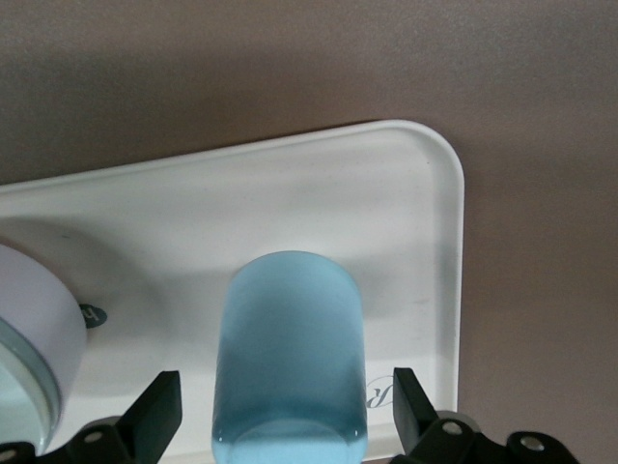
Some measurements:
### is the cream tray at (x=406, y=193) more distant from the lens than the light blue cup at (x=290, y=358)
Yes

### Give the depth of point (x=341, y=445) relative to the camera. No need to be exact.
Approx. 117 millimeters

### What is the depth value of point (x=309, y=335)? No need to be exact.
Approx. 143 millimeters

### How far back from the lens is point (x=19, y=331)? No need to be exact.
Approx. 147 millimeters

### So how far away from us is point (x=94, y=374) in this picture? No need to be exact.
Approx. 220 millimeters

